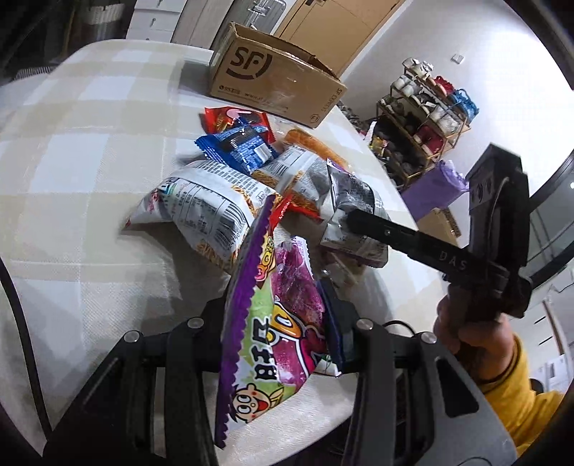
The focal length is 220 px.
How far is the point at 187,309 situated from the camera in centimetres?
13.7

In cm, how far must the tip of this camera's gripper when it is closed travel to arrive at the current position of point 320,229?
12.2

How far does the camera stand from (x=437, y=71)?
4.500ft

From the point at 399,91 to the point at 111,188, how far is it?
2.29 m

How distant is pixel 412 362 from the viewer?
6.4cm

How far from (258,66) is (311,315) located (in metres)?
0.34

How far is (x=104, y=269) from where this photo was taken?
11.7 centimetres

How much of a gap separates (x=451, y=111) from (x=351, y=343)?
84.31 inches

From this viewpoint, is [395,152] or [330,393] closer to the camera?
[330,393]

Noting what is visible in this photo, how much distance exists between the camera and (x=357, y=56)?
2205mm

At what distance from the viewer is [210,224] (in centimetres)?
13.1

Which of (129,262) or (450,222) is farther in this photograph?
(450,222)

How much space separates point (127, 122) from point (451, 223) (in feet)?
7.31

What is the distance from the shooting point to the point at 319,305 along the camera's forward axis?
0.10 m

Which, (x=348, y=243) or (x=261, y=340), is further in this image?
(x=348, y=243)

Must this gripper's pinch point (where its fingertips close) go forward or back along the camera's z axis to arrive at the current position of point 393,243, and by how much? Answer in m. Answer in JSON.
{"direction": "forward", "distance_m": 0.045}

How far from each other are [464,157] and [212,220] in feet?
7.53

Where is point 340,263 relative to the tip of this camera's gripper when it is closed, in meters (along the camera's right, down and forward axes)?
(0.054, -0.003, 0.070)

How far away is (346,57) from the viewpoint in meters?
2.21

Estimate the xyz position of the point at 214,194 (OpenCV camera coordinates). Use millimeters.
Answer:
(-44, -22, 135)

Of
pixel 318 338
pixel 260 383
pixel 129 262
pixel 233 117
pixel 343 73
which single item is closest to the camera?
pixel 260 383

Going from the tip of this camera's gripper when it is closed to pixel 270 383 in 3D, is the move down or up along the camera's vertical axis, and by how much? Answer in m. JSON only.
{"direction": "down", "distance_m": 0.019}

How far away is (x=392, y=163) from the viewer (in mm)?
1813

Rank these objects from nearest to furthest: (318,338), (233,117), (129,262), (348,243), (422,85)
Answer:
(318,338) < (129,262) < (348,243) < (233,117) < (422,85)

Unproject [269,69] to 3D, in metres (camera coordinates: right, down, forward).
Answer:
(-0.021, -0.249, 0.278)

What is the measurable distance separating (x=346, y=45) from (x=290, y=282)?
10.400 ft

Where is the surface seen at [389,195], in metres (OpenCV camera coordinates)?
(0.226, -0.071, 0.427)
